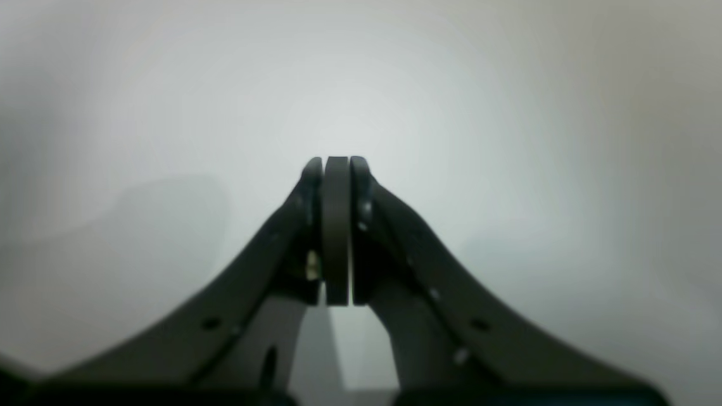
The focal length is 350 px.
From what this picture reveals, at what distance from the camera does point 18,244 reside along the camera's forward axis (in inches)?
6.21

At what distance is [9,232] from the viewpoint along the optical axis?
6.19 inches

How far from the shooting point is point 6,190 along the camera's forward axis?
15.8cm

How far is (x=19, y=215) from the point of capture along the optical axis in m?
0.158

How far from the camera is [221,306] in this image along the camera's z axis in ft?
0.203

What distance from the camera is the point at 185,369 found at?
48mm

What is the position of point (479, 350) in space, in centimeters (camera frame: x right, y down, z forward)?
(1.8, 2.2, 5.2)

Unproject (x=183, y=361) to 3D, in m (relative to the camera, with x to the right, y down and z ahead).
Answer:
(-0.025, 0.023, 0.050)

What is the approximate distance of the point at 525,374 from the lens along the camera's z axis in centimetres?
4.8

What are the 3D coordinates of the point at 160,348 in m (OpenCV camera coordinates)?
(-0.030, 0.022, 0.052)

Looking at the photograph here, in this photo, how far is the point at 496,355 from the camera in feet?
0.169

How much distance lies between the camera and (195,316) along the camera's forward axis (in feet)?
0.196
